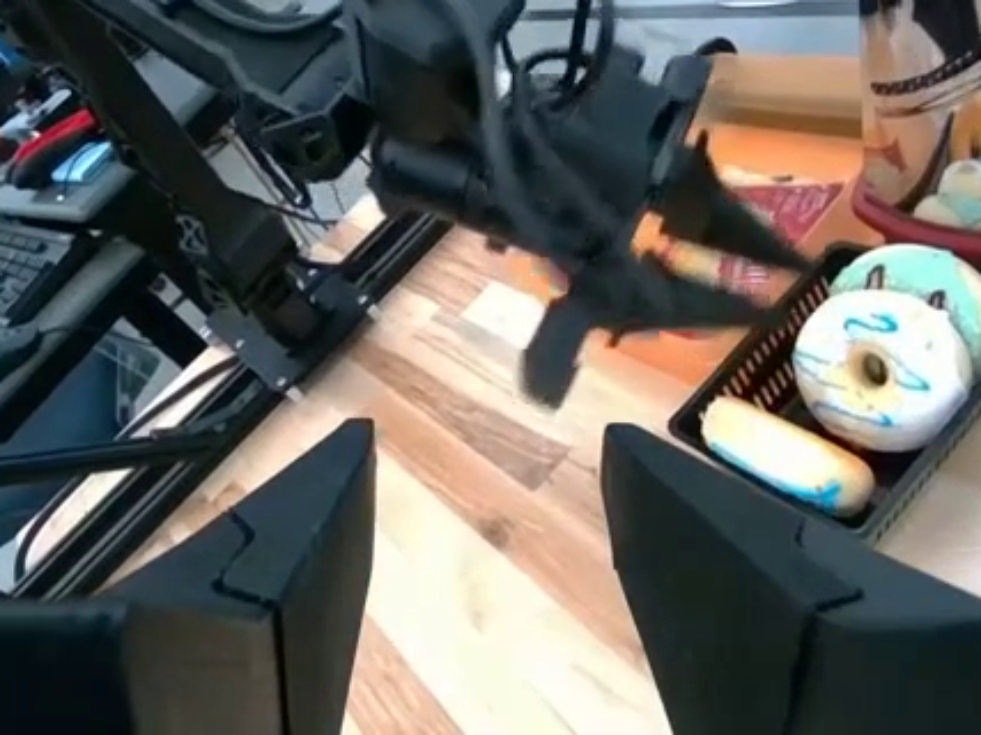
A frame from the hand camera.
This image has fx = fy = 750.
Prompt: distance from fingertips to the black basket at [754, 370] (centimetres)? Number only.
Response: 36.0

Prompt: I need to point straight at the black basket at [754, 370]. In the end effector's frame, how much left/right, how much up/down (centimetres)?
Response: right by 17.7 and down by 11.7

